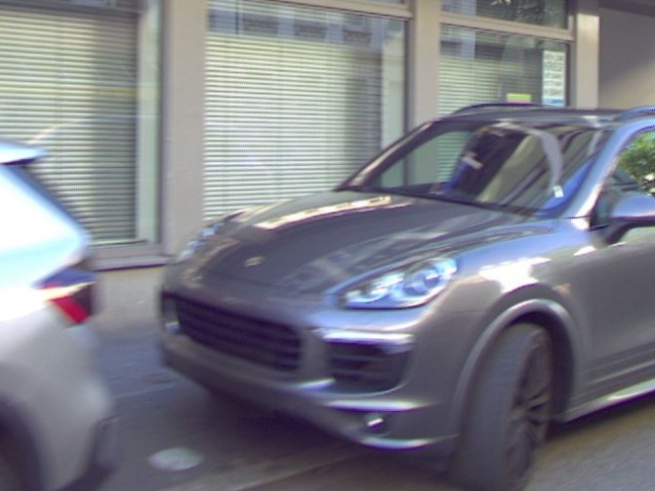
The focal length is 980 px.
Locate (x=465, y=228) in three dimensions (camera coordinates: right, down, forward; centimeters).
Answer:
(62, -8, 447)

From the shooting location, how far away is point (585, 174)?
5082 mm

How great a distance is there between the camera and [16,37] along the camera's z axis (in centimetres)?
709

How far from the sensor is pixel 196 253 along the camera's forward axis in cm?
479

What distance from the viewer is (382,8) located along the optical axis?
29.8ft

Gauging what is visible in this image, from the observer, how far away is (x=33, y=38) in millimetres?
7185

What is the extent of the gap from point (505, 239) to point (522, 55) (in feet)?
24.6

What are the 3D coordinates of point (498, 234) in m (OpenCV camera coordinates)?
(0.74, -0.05, 4.34)

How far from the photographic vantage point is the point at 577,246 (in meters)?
4.65

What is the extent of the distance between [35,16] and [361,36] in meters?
3.54

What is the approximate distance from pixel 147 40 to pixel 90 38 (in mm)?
460

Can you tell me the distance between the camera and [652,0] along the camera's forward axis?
41.2ft

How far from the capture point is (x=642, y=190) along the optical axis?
4.86 meters

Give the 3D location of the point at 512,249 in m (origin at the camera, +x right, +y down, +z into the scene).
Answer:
(0.79, 0.01, 4.27)

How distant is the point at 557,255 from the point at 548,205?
16.9 inches

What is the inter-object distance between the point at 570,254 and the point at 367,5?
4.93 metres

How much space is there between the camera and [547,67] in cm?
1106
